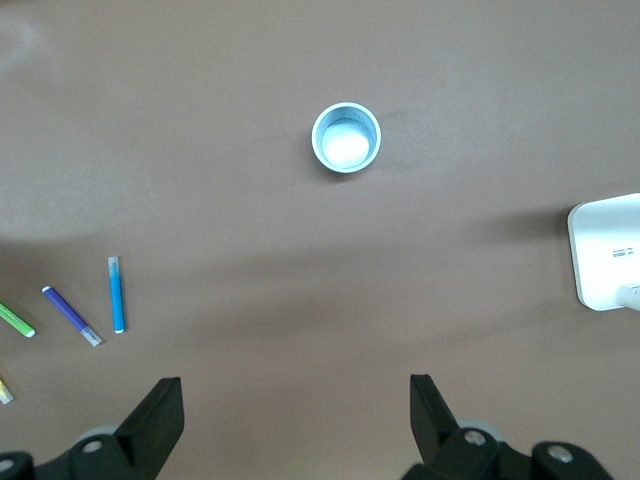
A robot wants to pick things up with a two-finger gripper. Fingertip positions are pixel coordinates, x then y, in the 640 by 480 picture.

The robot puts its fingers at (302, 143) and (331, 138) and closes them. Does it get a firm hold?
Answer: Yes

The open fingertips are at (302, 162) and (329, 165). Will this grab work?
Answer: No

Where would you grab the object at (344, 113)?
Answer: [[356, 136], [366, 92]]

